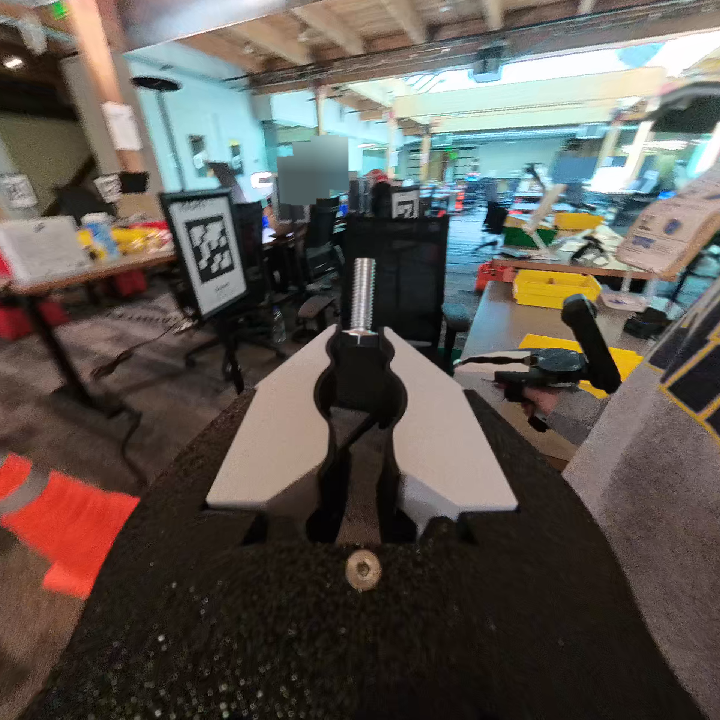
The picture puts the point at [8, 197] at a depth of 3.09 m.
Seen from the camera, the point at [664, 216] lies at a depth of 1.17 m.
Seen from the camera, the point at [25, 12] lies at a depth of 3.43 m.
